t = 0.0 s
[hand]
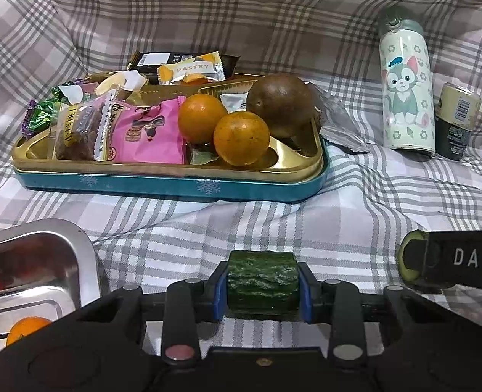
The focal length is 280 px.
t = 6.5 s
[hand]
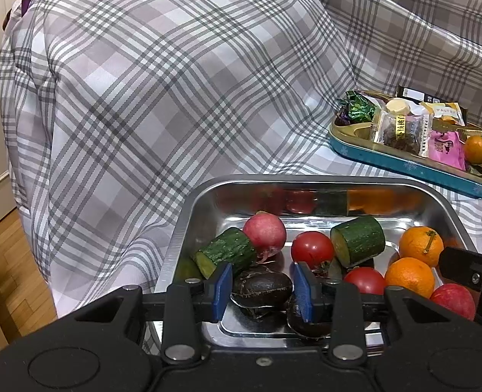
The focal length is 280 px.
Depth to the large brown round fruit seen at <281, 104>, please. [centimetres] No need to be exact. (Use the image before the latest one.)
22 cm.
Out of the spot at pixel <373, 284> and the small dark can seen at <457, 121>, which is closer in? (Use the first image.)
The spot at pixel <373, 284>.
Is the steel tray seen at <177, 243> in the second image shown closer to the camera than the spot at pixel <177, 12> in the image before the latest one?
Yes.
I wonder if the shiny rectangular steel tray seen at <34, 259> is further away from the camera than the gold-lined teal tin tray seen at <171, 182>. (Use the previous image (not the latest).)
No.
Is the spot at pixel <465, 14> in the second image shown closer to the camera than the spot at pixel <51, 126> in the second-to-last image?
No.
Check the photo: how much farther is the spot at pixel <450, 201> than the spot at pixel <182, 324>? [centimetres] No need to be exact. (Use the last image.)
17 cm.
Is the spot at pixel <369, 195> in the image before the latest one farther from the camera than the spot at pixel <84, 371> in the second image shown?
Yes.
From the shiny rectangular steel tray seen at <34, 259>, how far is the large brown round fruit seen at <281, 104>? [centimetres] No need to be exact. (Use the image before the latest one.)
21 cm.
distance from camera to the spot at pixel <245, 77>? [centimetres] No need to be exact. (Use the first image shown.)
33 cm.
